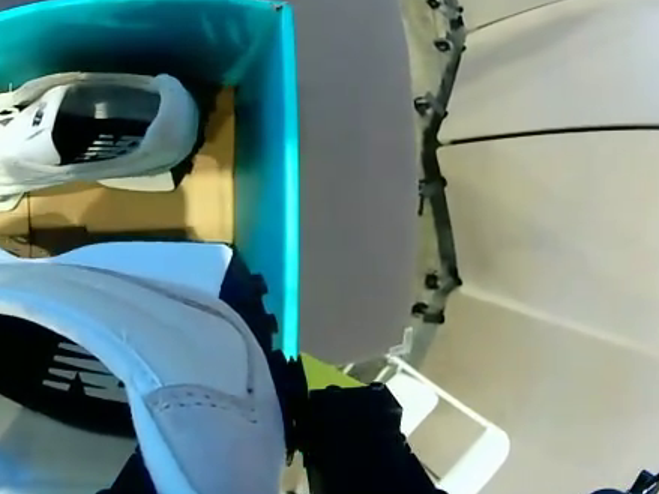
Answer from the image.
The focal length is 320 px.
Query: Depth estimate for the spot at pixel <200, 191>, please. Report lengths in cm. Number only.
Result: 27.7
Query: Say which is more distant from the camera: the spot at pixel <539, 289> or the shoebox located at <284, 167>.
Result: spot at pixel <539, 289>
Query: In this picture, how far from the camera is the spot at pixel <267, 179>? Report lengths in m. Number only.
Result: 0.204
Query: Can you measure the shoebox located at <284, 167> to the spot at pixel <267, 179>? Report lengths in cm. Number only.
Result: 3.0
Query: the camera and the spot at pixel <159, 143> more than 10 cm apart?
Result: Yes.
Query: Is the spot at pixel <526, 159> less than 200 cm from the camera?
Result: Yes.
